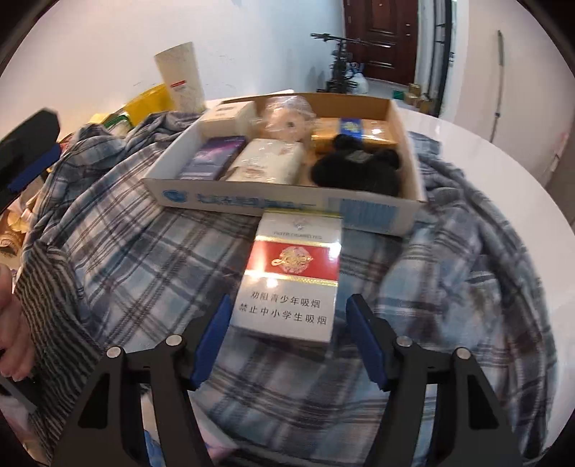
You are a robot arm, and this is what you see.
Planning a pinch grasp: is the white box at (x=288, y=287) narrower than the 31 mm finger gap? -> No.
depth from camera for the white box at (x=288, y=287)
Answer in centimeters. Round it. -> 12
